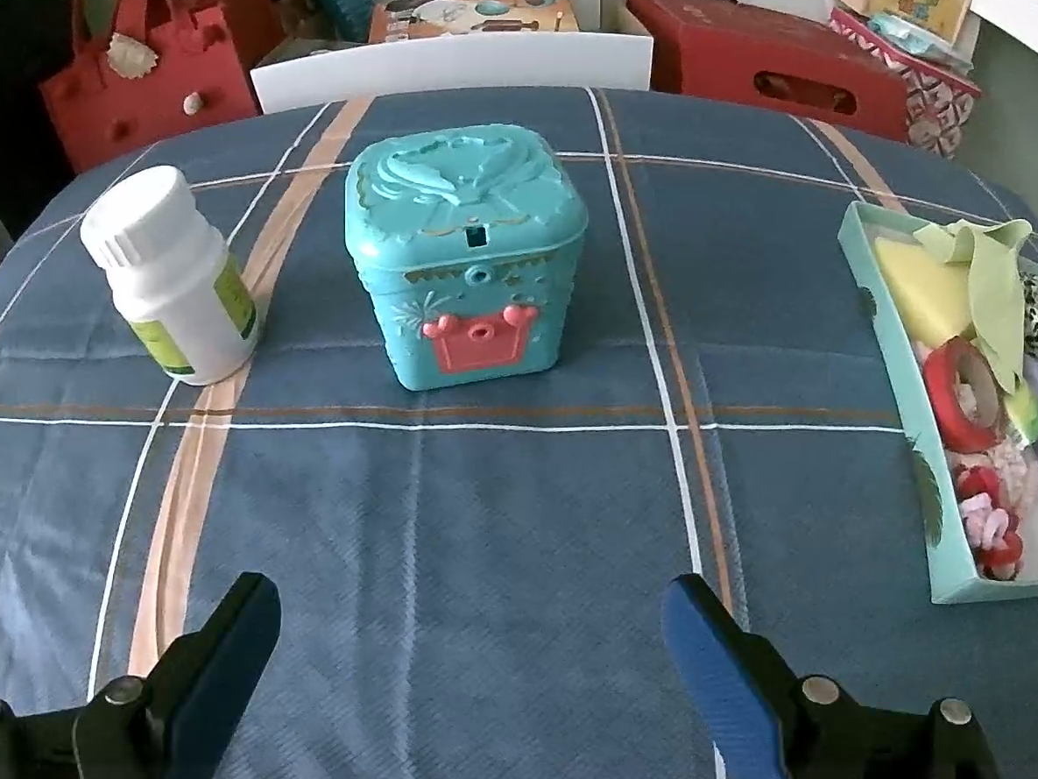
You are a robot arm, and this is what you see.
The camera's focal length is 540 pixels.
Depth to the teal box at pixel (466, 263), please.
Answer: The teal box at pixel (466, 263) sits about 16.6 cm away.
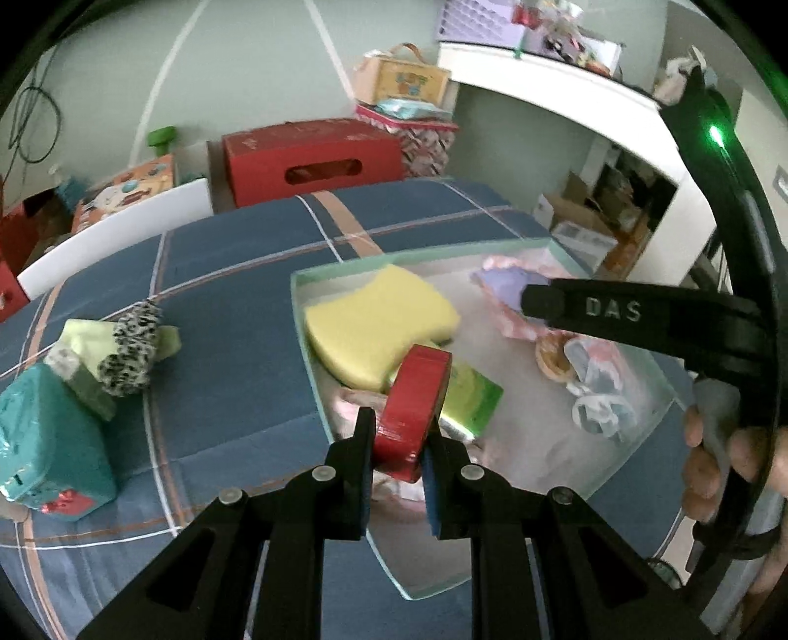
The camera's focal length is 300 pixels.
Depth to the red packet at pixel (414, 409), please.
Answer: The red packet at pixel (414, 409) sits about 9.2 cm away.
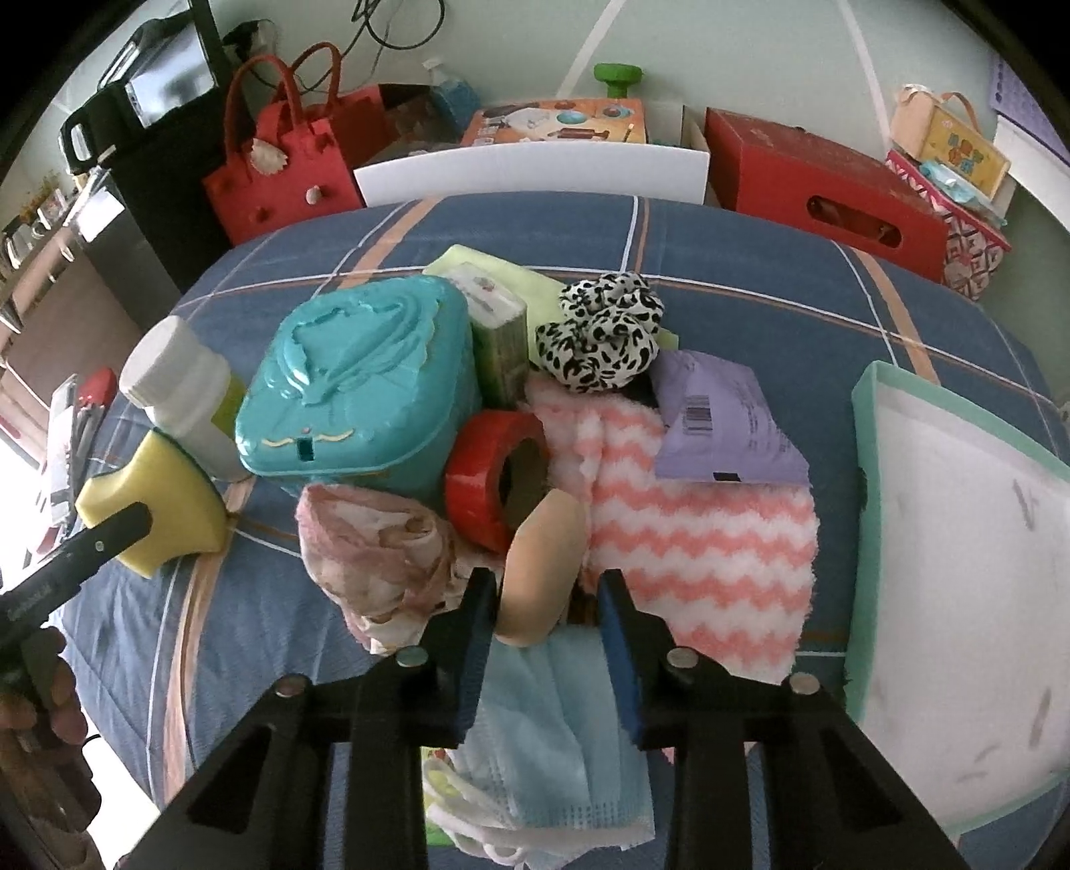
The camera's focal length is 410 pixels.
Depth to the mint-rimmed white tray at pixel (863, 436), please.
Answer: The mint-rimmed white tray at pixel (863, 436) sits about 15.8 cm away.
